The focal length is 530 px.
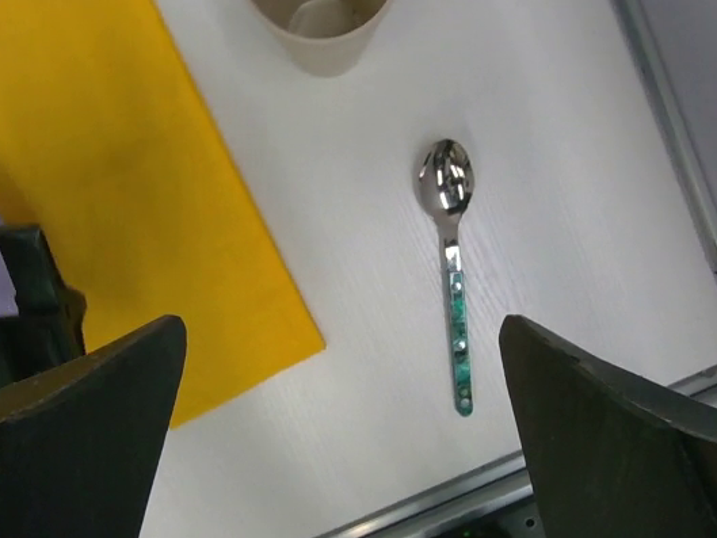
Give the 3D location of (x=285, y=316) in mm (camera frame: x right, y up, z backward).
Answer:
(-56, -36, -409)

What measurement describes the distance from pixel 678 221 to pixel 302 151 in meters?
0.30

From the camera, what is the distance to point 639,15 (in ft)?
1.33

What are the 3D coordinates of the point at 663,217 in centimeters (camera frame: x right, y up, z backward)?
(23.9, 4.1, -41.4)

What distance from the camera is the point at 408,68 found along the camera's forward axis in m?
0.39

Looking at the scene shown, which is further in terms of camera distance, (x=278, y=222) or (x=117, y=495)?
(x=278, y=222)

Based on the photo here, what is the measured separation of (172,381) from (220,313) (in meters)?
0.27

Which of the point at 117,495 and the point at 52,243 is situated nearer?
the point at 117,495

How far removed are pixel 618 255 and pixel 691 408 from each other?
0.36 meters

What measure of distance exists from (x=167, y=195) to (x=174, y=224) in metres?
0.02

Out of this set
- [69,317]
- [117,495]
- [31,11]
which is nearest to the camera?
[117,495]

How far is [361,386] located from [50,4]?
36.9cm

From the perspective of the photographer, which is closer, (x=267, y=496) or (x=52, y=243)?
(x=52, y=243)

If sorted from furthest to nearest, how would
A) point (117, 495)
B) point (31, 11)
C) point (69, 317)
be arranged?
point (31, 11) > point (69, 317) > point (117, 495)

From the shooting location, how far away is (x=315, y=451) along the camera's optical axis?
16.71 inches

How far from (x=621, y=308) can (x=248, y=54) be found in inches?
13.72

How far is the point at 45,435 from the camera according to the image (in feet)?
0.27

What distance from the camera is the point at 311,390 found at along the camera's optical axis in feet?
1.37

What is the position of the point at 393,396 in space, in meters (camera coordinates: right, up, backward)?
(0.028, -0.100, -0.422)

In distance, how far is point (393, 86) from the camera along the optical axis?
0.40 metres

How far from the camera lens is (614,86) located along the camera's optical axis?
0.40 meters

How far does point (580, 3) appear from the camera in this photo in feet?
1.29

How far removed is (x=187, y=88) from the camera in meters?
0.39
